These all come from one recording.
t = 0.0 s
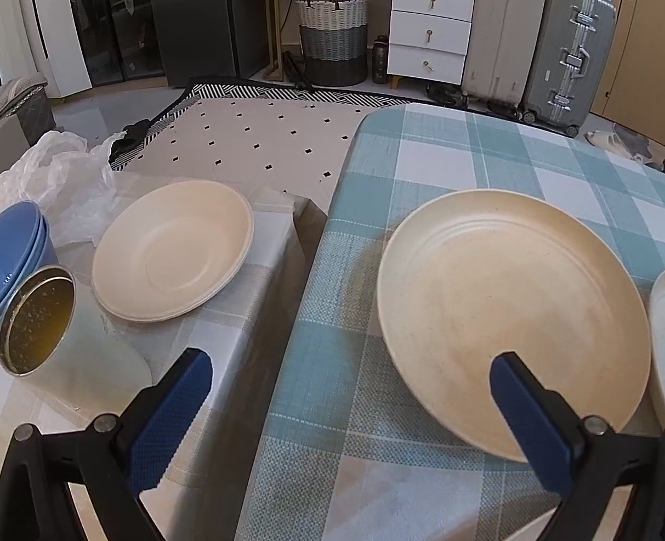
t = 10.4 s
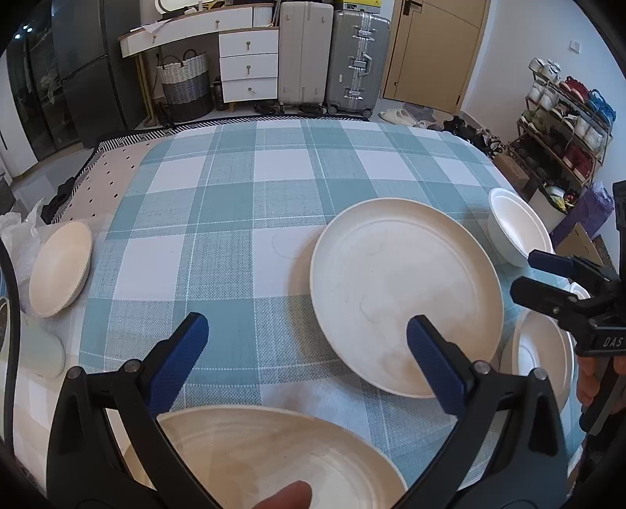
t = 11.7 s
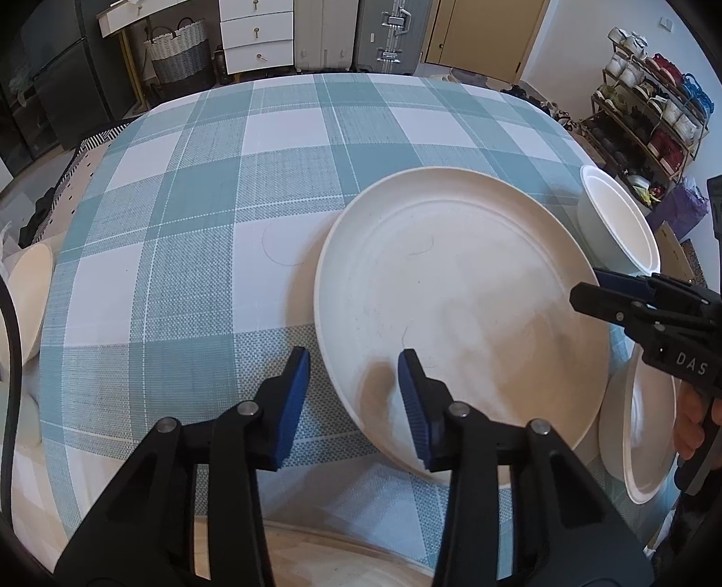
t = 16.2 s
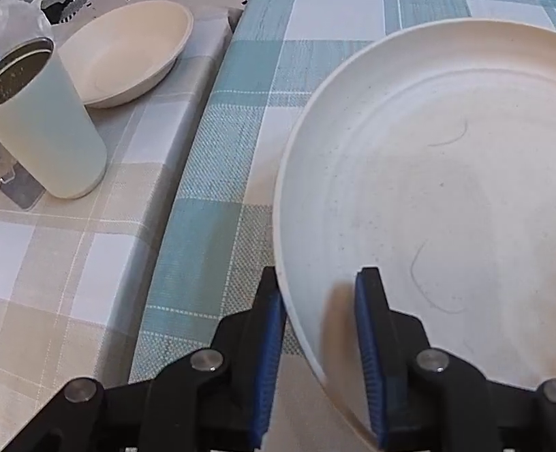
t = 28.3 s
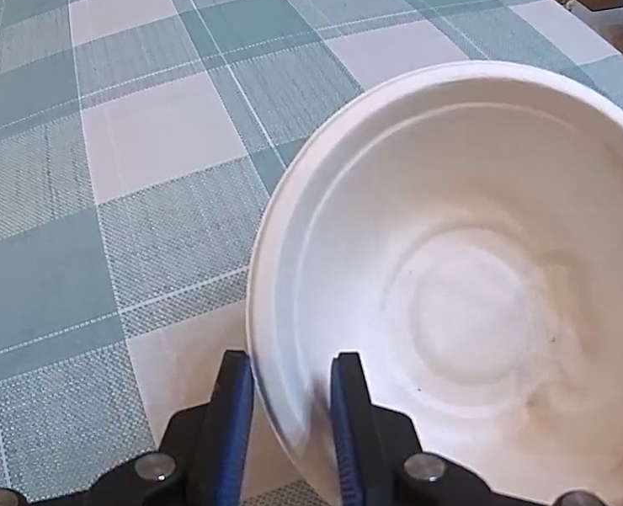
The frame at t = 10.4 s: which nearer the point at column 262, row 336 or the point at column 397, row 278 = The point at column 262, row 336
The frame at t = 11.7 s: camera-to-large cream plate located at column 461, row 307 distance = 17.6 cm
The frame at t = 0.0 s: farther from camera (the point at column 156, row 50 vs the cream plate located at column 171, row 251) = The point at column 156, row 50
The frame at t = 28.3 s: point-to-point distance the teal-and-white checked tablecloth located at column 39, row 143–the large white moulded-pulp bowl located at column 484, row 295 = 28.1 cm
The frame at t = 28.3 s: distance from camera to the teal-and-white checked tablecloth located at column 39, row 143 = 29.5 cm
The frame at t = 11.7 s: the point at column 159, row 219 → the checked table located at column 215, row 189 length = 5.5 cm
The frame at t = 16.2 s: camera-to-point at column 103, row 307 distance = 33.6 cm
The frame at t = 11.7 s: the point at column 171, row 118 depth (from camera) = 24.7 cm
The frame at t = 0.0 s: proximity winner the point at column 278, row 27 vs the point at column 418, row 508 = The point at column 418, row 508
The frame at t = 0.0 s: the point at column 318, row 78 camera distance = 170.4 cm
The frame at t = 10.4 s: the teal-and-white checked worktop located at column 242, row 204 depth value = 29.2 cm
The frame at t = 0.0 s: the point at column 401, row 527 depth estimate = 14.0 cm
